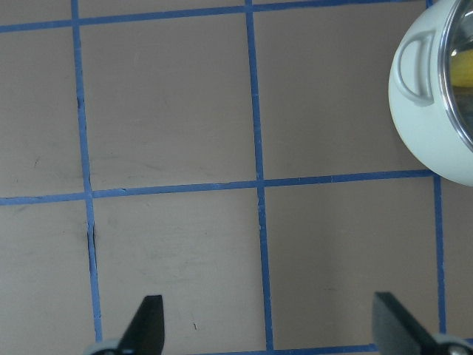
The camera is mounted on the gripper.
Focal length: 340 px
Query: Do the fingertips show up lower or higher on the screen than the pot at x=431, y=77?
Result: lower
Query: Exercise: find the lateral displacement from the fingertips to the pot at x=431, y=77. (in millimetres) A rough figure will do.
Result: right by 178 mm
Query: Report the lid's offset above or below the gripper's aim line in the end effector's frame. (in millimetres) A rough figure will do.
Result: up by 169 mm
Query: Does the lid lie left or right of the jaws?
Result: right
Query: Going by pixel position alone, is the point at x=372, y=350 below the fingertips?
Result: yes
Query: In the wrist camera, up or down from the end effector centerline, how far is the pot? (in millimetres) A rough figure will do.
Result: up by 138 mm
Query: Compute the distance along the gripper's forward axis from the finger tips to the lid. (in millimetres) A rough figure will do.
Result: 239 mm
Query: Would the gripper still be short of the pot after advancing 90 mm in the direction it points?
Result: yes
